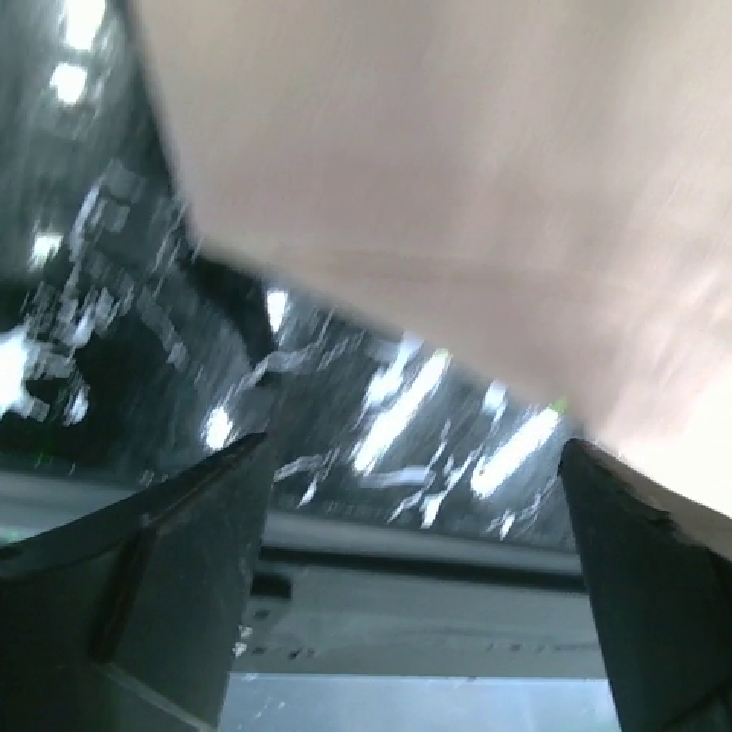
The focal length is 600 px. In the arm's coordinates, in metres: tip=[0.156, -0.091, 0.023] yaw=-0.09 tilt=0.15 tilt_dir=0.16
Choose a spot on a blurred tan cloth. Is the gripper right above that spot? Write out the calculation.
Blurred tan cloth: pixel (546, 199)
Spot straight below the gripper: (410, 393)
Offset right in the image ≈ 0.028 m
Offset up in the image ≈ 0.059 m
Image right, in the arm's axes = (cos(yaw), sin(yaw)) = (cos(-0.09), sin(-0.09)) = (0.996, -0.090)
Image up, in the arm's axes = (-sin(yaw), cos(yaw)) = (0.090, 0.996)
Move = offset right × image right + offset up × image up = 0.028 × (0.996, -0.090) + 0.059 × (0.090, 0.996) = (0.033, 0.056) m
Goal = tip + move = (0.156, -0.091) + (0.033, 0.056) = (0.189, -0.035) m
Distance to move = √(0.033² + 0.056²) = 0.065 m
Lined up (within 0.02 m)? 0.065 ≥ 0.02, so no
